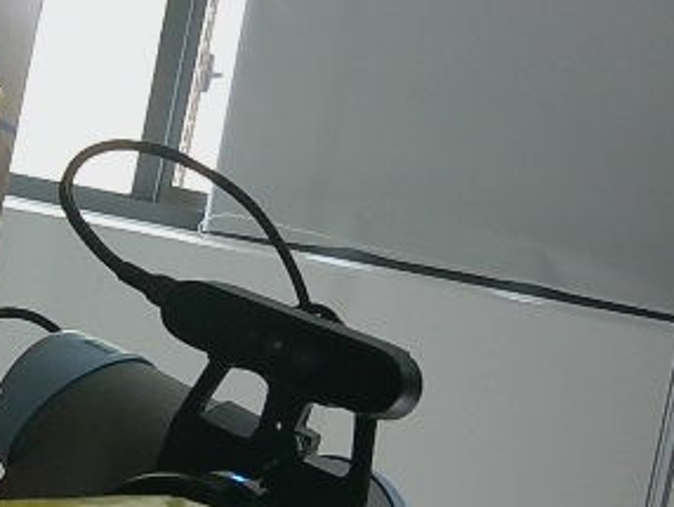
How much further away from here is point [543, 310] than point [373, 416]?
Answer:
2.37 meters more distance.
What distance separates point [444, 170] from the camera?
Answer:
Somewhere near 2.75 meters.
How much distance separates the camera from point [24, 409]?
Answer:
I'd say 0.45 meters.
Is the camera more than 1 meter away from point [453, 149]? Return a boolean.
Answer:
true
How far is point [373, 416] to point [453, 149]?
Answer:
About 2.44 meters.
